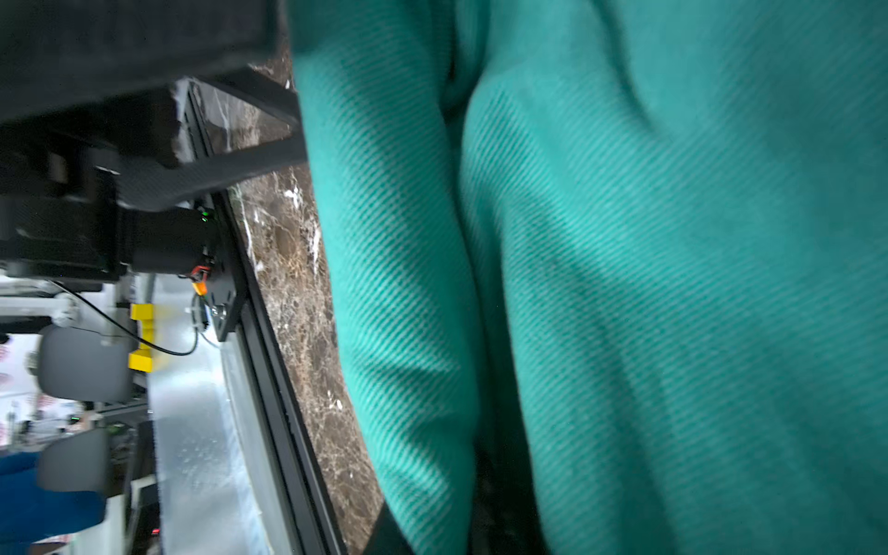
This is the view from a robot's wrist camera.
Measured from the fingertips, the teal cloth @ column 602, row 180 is 0.083m away.
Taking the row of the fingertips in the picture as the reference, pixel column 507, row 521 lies below it.
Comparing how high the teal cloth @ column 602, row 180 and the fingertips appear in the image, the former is higher.
